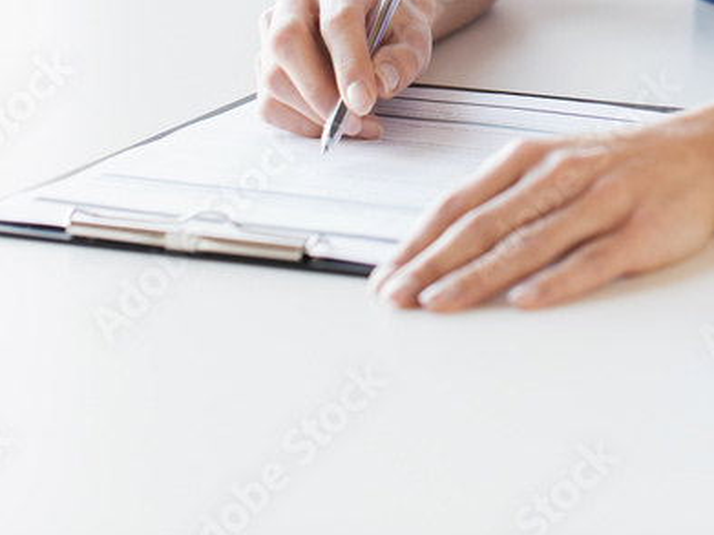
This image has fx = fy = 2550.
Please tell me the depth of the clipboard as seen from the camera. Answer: 1093 millimetres
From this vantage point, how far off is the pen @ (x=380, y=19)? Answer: 1218 millimetres
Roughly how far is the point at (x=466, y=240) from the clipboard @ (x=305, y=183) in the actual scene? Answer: 113 millimetres
